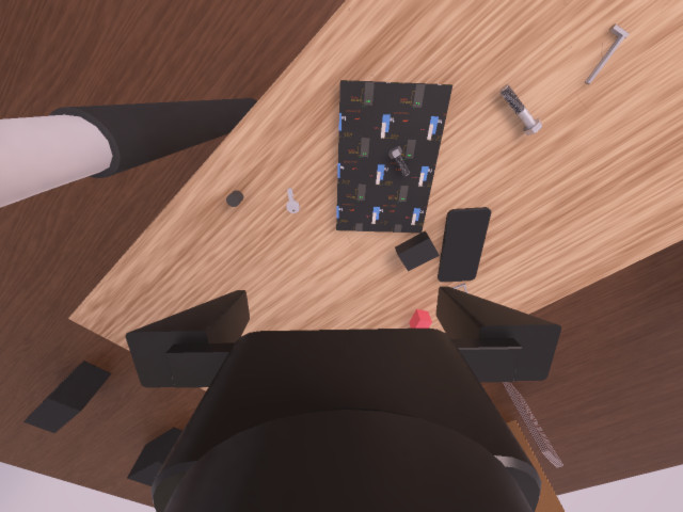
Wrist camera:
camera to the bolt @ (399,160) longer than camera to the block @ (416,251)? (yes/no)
no

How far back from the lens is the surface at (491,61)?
32.9 centimetres

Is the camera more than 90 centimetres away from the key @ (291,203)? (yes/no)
no

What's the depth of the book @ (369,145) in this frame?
37.0 centimetres

